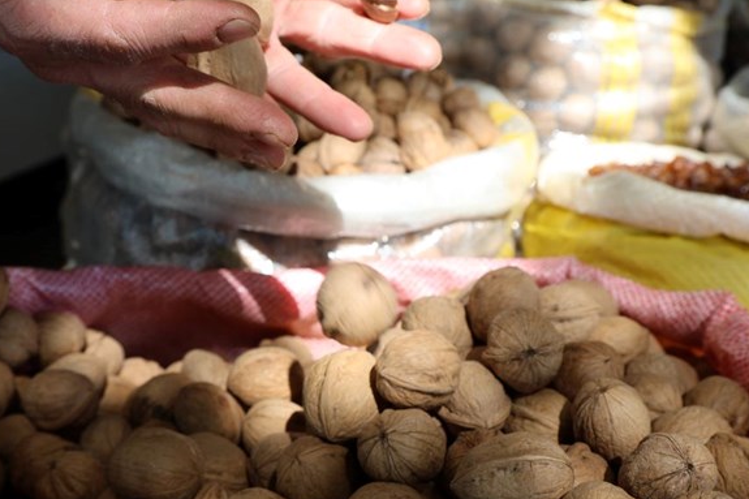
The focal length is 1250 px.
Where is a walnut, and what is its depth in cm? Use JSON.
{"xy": [515, 476], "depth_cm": 44.4}
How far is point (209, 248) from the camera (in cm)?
63.8
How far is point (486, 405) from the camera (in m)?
0.485
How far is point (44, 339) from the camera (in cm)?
54.3
